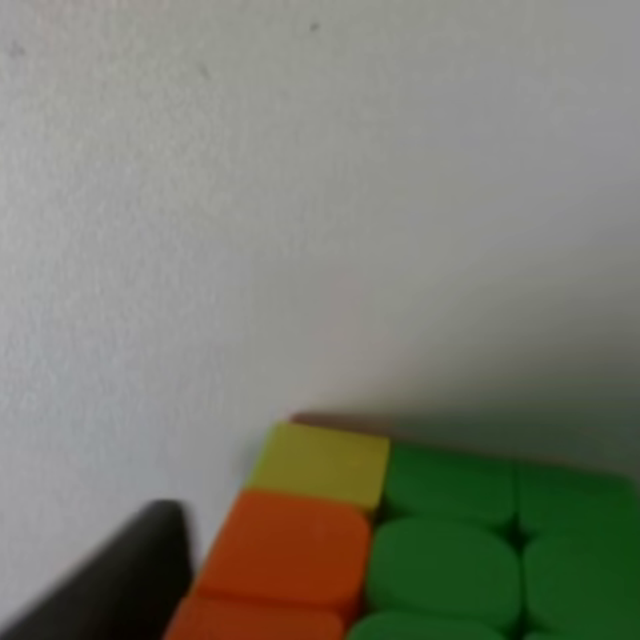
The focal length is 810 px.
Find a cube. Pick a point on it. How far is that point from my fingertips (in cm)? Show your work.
Where the fingertips would meet: pixel (414, 523), depth ≈ 12.0 cm
Cube: pixel (436, 547), depth ≈ 10.6 cm
Ahead = object depth - fingertip depth = 10.6 - 12.0 = -1.4 cm
Right of the fingertips ≈ 0.3 cm
Down from the fingertips ≈ 0.0 cm
Total distance = √(ahead² + right² + down²) = √((-1.4)² + 0.3² + 0.0²) = 1.4 cm
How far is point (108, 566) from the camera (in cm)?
9.7
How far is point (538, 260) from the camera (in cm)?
12.0
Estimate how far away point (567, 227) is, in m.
0.117
